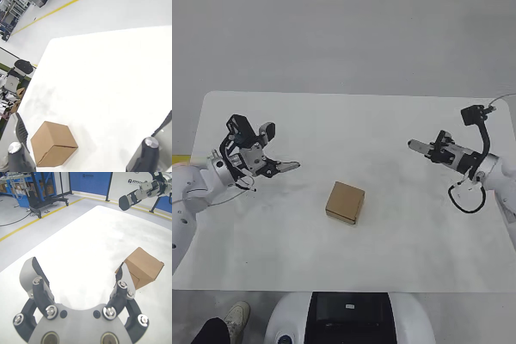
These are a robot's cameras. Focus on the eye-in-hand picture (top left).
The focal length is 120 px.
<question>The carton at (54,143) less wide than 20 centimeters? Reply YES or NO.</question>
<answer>YES</answer>
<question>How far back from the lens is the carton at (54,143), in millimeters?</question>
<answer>279 millimeters</answer>
